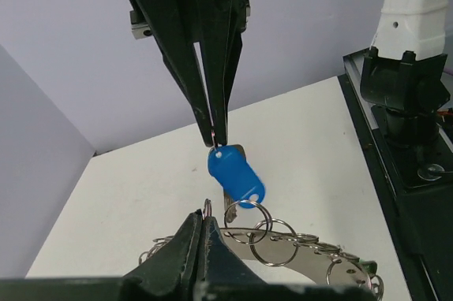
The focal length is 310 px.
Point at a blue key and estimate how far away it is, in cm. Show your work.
Pixel: (236, 172)
Opposite edges: (214, 150), (260, 202)
Apparent size = √((260 - 214)² + (202 - 150)²) = 69 px
Physical size ≈ 4.6 cm
Distance from the camera = focal length × physical size / apparent size = 310 × 4.6 / 69 = 20.7 cm
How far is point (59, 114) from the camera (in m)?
0.871
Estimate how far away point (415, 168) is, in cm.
42.3
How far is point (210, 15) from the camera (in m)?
0.153
